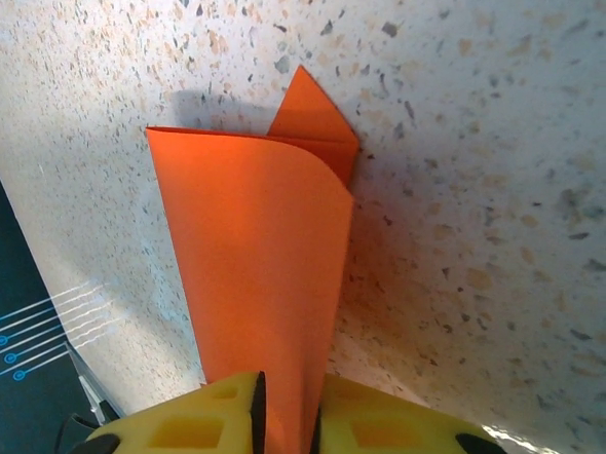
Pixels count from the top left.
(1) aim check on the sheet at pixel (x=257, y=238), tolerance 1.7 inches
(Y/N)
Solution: Y
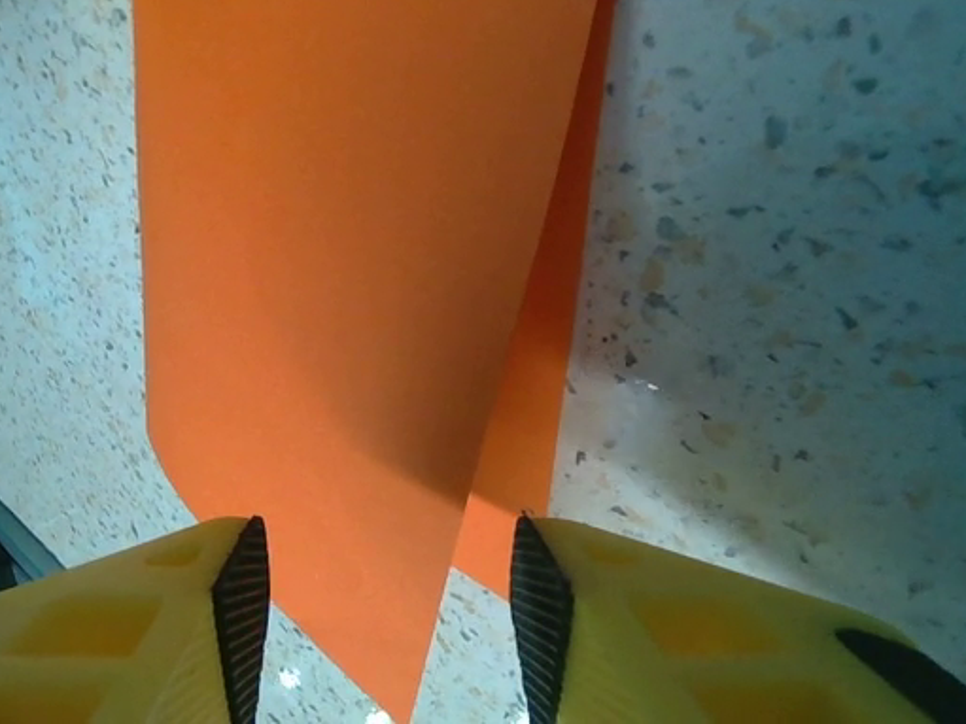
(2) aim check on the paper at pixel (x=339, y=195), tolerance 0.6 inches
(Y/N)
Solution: N
